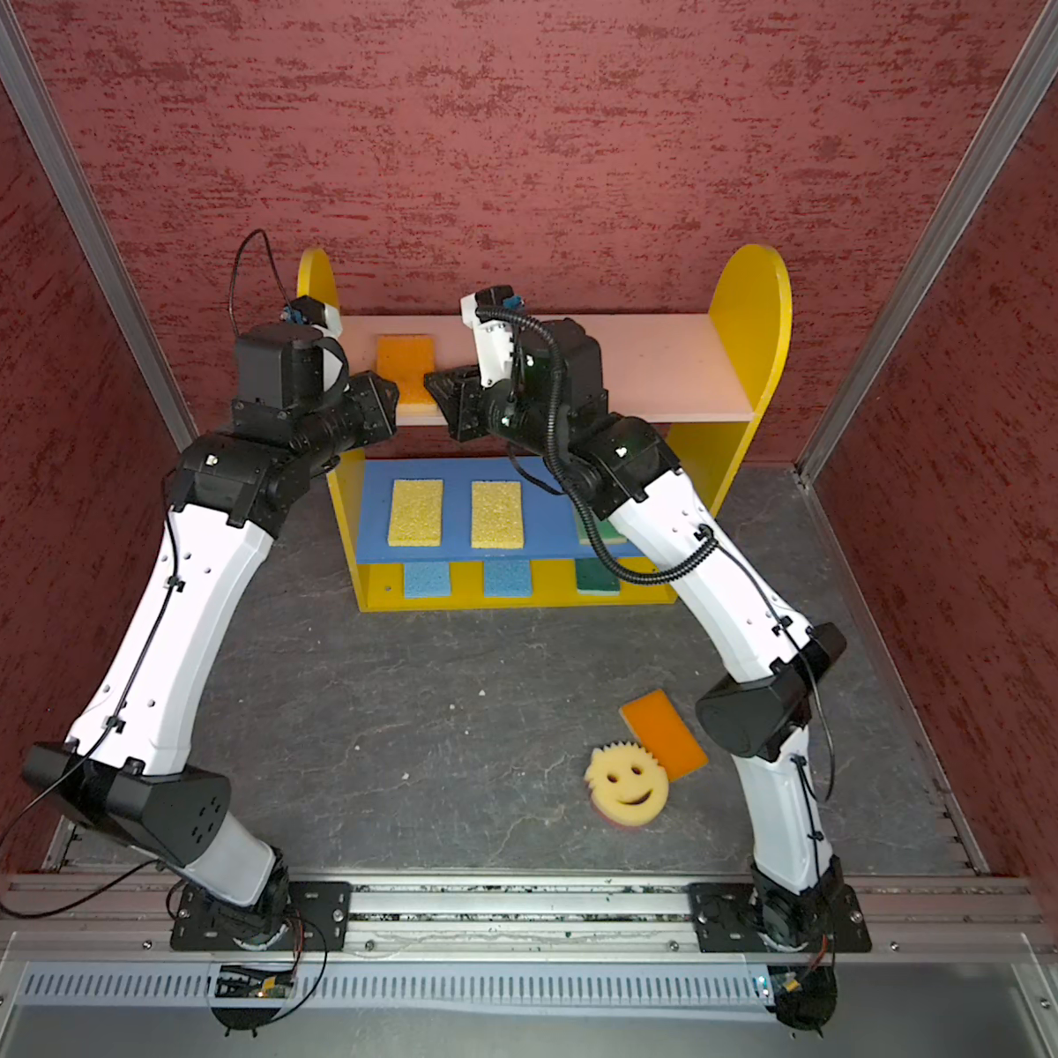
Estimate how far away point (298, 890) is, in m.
0.765
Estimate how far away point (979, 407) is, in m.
0.865
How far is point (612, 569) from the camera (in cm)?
51.6
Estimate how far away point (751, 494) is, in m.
1.207
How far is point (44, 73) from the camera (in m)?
0.776
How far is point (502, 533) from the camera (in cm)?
93.3
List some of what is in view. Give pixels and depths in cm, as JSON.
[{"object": "aluminium rail frame", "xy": [956, 967], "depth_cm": 76.7}, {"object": "yellow smiley face sponge", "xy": [624, 783], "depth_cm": 82.6}]
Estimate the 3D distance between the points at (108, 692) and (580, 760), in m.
0.632
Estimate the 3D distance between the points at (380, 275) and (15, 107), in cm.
47.5
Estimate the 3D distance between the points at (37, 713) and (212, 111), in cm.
79.4
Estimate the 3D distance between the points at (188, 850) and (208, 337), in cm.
85.2
